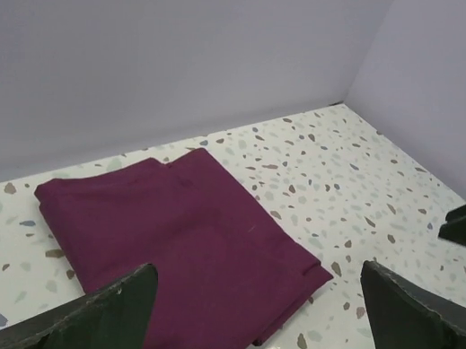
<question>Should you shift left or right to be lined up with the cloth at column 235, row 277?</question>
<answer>left</answer>
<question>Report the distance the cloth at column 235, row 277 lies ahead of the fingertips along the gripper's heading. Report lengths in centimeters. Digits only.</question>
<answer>12.7</answer>
